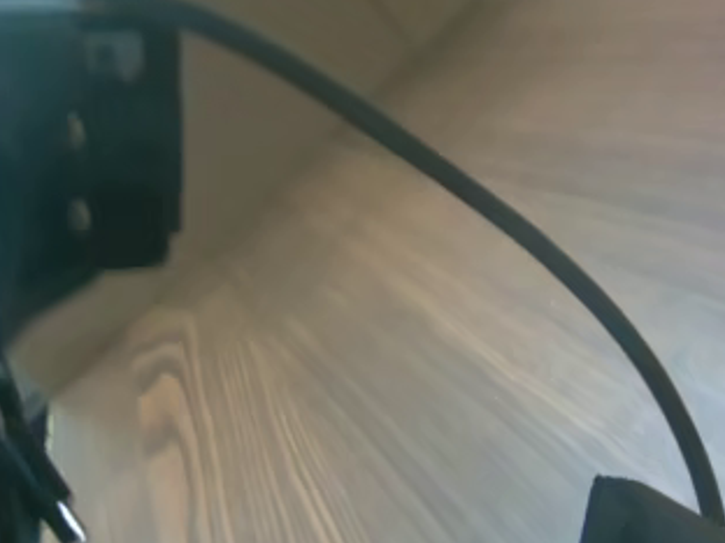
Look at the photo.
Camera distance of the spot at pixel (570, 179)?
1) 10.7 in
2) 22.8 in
2
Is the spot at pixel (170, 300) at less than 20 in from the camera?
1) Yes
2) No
2
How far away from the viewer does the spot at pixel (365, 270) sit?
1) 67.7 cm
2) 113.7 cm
1
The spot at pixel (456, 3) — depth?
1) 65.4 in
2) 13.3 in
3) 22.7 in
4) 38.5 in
4
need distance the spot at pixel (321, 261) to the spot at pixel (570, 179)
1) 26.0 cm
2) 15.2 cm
1
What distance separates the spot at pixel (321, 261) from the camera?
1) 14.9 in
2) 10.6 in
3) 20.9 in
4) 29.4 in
4
